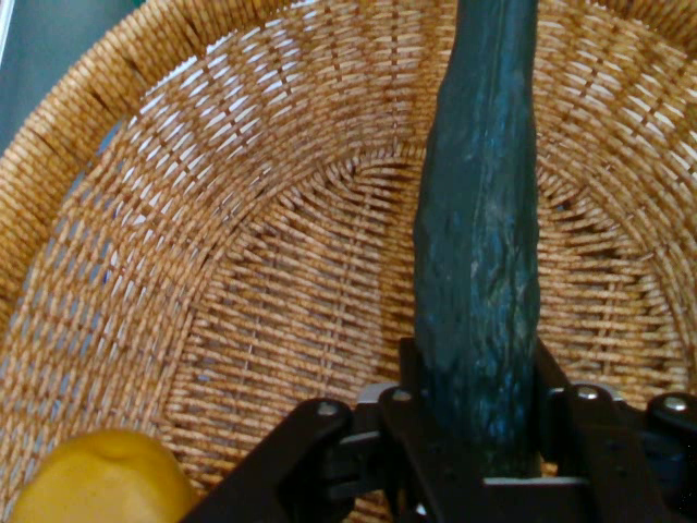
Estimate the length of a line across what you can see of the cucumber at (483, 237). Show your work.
Real span ≈ 2.9 cm
Edge pixels: (414, 238), (538, 237)
Apparent span = √((538 - 414)² + (238 - 237)²) = 124 px
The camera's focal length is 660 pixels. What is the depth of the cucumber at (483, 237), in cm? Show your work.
Depth = focal length × real span / apparent span = 660 × 2.9 / 124 = 15.4 cm
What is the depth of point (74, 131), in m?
0.203
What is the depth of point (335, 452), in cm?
13.2
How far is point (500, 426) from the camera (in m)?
0.151
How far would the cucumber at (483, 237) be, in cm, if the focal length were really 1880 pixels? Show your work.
Depth = focal length × real span / apparent span = 1880 × 2.9 / 124 = 44.0 cm
